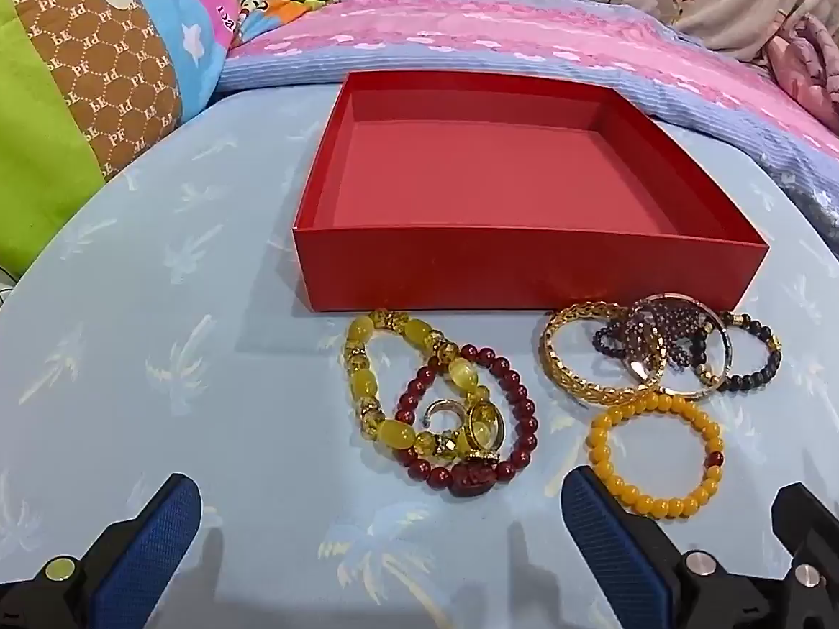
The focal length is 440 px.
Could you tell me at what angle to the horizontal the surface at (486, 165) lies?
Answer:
1°
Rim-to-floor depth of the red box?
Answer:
4.8 centimeters
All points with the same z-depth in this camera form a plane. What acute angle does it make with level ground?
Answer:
44°
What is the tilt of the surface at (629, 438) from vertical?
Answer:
90°
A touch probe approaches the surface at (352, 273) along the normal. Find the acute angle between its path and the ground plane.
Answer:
2°
